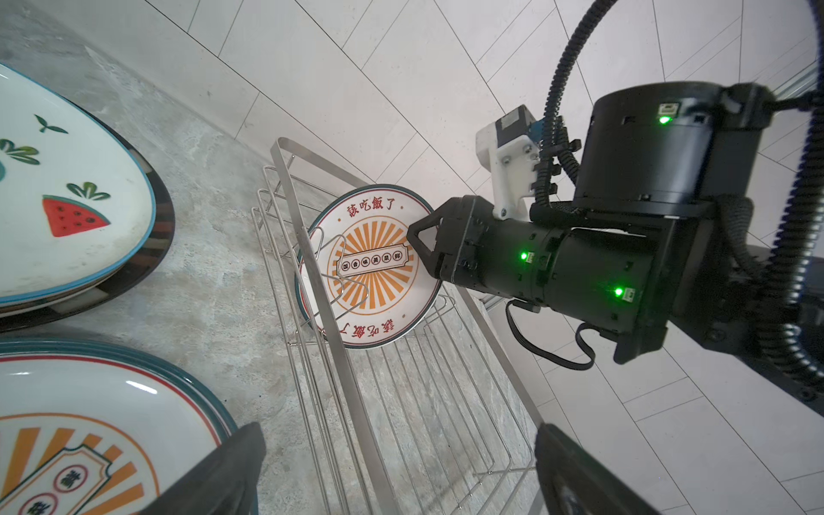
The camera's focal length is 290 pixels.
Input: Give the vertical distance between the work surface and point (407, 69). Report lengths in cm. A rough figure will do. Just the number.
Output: 24
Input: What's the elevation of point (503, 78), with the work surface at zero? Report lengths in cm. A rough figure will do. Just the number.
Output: 35
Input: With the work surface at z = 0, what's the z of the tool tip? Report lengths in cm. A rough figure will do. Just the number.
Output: 18
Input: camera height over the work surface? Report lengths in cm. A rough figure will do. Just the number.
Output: 25
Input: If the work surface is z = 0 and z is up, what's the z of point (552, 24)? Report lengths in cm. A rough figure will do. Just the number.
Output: 44
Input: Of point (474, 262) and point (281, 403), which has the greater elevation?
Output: point (474, 262)
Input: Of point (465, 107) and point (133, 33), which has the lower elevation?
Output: point (133, 33)
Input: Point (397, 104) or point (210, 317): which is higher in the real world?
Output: point (397, 104)
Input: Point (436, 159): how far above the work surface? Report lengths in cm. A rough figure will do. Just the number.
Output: 18
